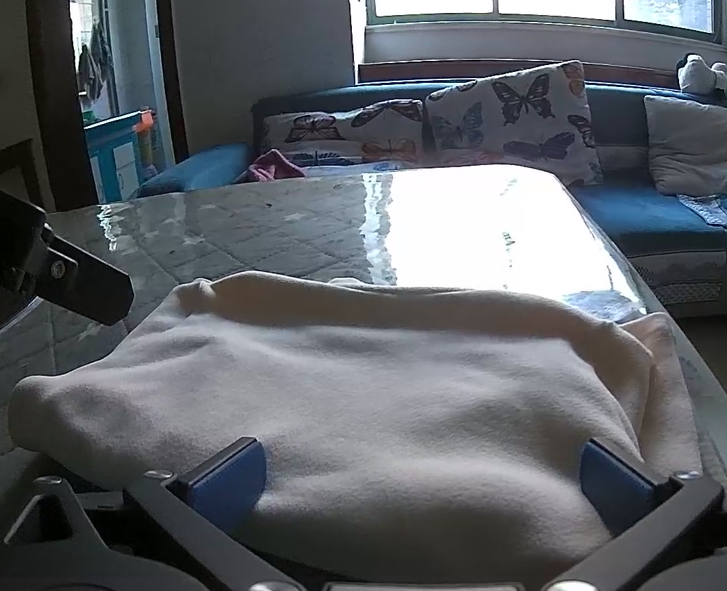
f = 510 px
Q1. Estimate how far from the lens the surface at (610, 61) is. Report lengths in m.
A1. 2.31 m

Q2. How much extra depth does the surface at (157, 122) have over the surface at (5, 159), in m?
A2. 1.81 m

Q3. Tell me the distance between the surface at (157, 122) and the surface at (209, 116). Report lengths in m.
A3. 2.30 m

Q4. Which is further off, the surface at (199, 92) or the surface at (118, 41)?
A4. The surface at (118, 41)

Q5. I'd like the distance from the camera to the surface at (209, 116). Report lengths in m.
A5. 2.08 m

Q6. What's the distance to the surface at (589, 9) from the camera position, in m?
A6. 2.32 m

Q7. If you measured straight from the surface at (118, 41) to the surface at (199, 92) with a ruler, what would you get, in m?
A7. 2.61 m

